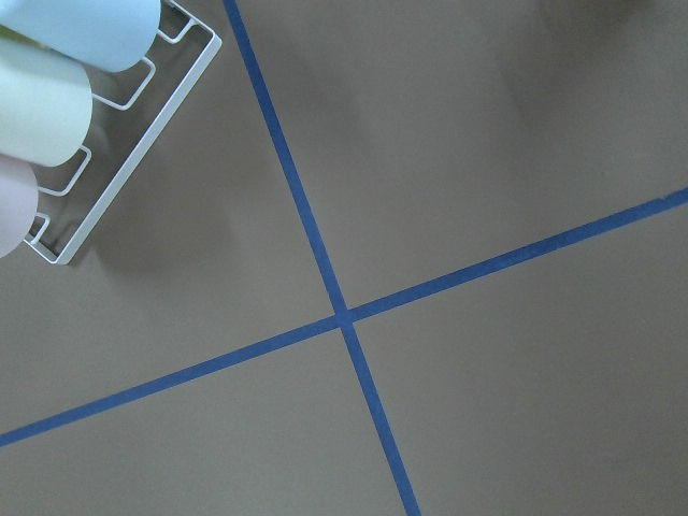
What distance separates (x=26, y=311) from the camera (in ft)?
1.37

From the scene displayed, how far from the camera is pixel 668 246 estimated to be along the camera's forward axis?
1.095ft

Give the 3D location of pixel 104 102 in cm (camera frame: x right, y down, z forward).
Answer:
(-18.0, -11.9, 37.5)

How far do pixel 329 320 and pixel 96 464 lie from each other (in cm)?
22.5

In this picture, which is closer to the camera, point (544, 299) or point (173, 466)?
point (544, 299)

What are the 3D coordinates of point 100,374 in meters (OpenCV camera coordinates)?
(-0.197, 0.092, 0.403)

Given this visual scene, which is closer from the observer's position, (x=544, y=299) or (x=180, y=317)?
(x=544, y=299)

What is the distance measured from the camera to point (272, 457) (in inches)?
14.80

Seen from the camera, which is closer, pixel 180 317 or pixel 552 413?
pixel 552 413

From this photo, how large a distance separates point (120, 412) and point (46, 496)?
0.10 metres

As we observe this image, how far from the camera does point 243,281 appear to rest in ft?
1.26

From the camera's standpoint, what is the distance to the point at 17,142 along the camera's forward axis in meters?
0.29

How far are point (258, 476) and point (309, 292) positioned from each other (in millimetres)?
144

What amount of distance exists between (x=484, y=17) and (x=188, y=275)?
0.29 metres

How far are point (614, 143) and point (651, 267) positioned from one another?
0.09 m

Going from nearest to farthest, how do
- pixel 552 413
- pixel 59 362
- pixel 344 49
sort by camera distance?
pixel 552 413, pixel 344 49, pixel 59 362

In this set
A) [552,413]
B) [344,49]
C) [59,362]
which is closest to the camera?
[552,413]

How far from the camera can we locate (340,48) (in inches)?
14.94

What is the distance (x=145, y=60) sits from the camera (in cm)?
38.9

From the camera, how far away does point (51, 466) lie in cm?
40.8

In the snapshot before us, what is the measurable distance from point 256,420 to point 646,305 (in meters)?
0.29

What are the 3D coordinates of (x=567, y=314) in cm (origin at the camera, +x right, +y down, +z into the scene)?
(15.3, 3.7, 34.3)

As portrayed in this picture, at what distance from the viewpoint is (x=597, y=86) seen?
346mm
